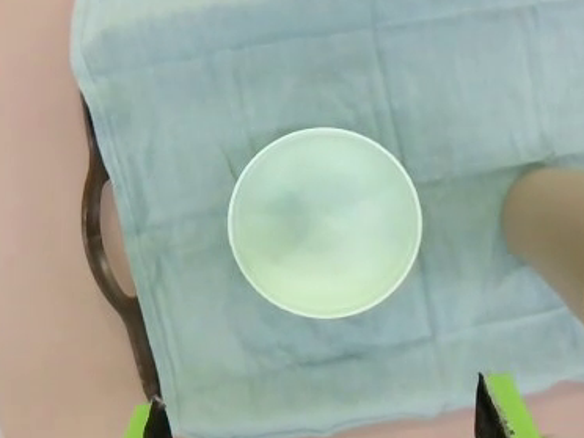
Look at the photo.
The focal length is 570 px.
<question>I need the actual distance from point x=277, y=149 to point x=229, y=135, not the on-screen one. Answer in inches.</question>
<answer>~1.3in</answer>
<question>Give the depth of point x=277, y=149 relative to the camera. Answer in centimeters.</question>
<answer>~34.7cm</answer>
